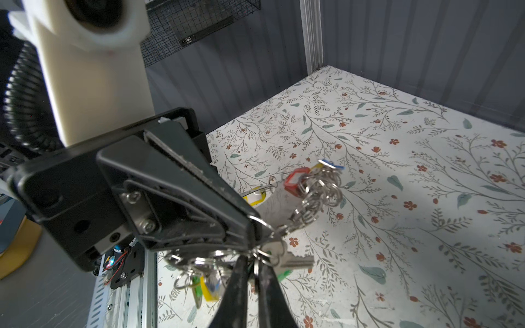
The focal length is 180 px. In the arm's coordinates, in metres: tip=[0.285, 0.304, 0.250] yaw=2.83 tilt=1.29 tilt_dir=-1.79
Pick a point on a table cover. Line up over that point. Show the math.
Table cover: at (416, 249)
Where the gripper would land: (250, 264)
Error right in the picture ≈ 0.180 m
Error up in the picture ≈ 0.073 m
Picture right, in the arm's axes = (cos(yaw), sin(yaw)) = (cos(2.83), sin(2.83)) = (-0.952, 0.307)
Picture up, in the arm's axes = (-sin(yaw), cos(yaw)) = (-0.307, -0.952)
Move = error right × picture right + error up × picture up = 0.180 × (-0.952, 0.307) + 0.073 × (-0.307, -0.952) = (-0.194, -0.014) m
Target = tip + move = (0.285, 0.304) + (-0.194, -0.014) = (0.091, 0.290) m
Length of the move = √((-0.194)² + (-0.014)²) = 0.195 m
Lined up to begin with (within 0.02 m)? 0.195 ≥ 0.02, so no
